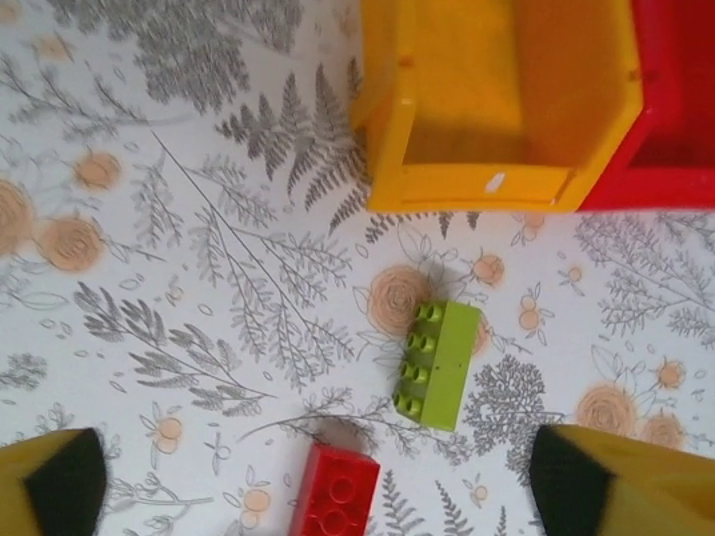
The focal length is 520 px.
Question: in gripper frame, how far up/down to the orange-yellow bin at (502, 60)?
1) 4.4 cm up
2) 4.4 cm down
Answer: 1

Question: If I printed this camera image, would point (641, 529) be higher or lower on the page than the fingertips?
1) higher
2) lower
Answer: 2

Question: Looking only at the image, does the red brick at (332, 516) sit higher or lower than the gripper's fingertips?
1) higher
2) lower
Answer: 2

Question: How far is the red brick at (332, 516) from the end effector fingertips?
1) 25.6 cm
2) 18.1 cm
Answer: 2

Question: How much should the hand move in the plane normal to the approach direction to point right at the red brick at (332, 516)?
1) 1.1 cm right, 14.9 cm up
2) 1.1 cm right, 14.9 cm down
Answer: 2

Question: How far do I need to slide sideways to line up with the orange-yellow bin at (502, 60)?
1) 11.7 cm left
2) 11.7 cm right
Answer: 2

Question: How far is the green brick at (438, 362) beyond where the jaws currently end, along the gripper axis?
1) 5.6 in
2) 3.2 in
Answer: 1

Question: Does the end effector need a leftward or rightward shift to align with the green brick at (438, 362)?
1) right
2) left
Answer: 1

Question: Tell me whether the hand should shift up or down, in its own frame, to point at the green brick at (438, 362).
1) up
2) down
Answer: 2

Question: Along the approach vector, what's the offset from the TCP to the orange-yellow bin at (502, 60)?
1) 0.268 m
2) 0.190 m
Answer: 1

